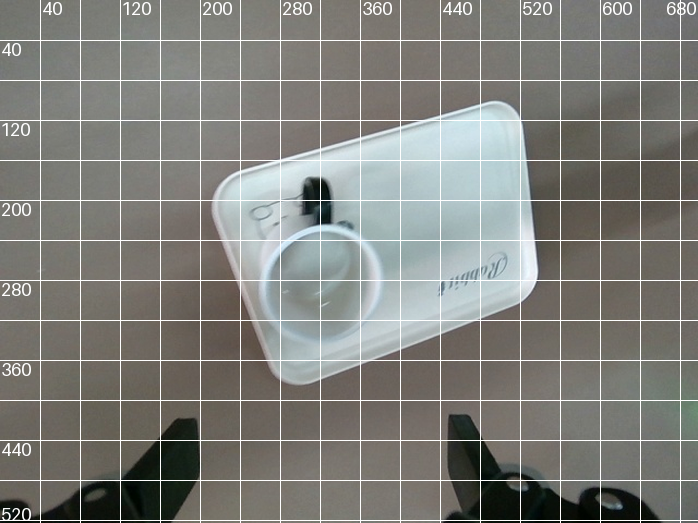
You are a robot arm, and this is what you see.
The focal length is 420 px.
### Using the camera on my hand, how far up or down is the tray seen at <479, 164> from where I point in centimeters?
up 14.1 centimetres

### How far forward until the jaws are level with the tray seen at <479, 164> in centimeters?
roughly 27.6 centimetres

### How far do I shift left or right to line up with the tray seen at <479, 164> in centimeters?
right 13.8 centimetres

